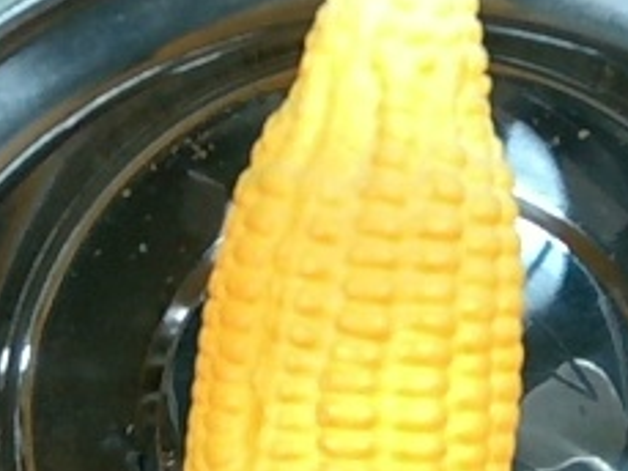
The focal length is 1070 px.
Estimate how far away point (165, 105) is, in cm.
19.2
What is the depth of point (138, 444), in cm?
24.2
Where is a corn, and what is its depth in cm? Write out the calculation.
Location: (363, 338)
Edges: (200, 355), (516, 397)
Size in pixels = √((516 − 200)² + (397 − 355)²) = 319 px
Actual size ≈ 4.1 cm
Distance = focal length × actual size / size in pixels = 1070 × 4.1 / 319 = 13.8 cm
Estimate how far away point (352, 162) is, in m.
0.13
